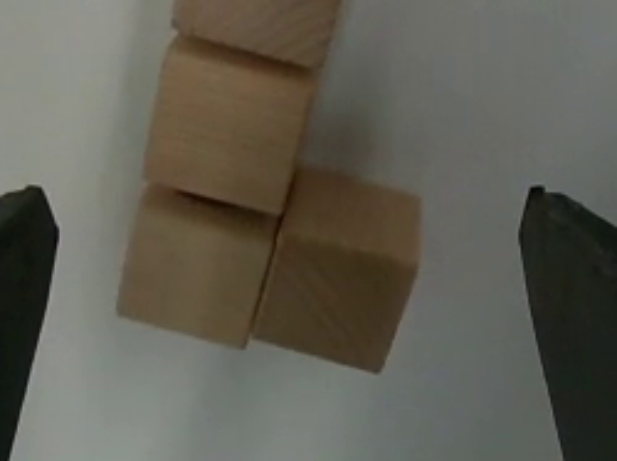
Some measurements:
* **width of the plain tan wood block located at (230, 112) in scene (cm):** 2.9
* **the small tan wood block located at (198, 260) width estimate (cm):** 2.8
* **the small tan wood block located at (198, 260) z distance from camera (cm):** 20.0
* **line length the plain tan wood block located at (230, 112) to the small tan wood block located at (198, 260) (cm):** 3.5
